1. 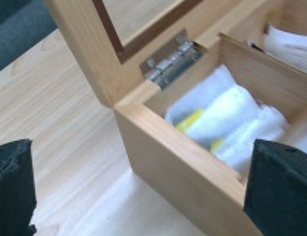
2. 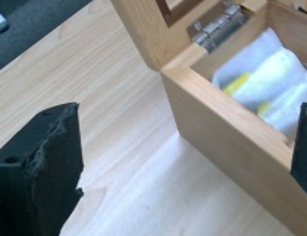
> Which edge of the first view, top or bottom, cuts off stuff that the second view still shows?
bottom
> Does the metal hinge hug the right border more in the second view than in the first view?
yes
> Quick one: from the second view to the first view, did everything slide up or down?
down
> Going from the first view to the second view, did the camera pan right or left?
left
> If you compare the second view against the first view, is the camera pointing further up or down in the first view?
up
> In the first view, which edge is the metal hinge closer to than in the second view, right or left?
left
